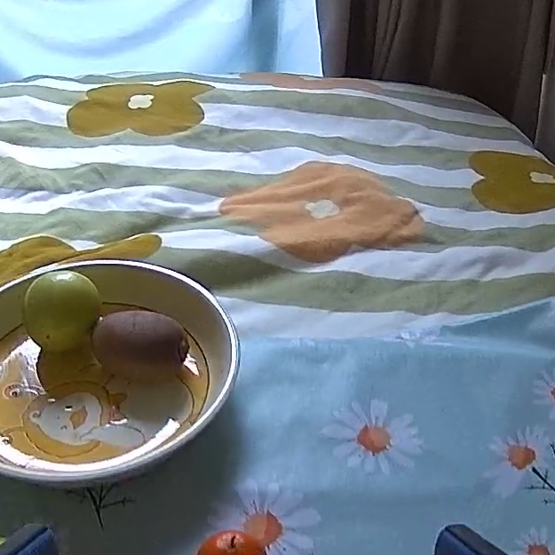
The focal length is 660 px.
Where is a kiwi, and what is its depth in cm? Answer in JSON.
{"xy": [136, 346], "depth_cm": 42.2}
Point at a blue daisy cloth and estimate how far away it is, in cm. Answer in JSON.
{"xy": [344, 454], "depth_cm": 40.9}
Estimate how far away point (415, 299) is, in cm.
80.6
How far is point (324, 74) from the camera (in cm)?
153.8
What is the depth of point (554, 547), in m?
0.356
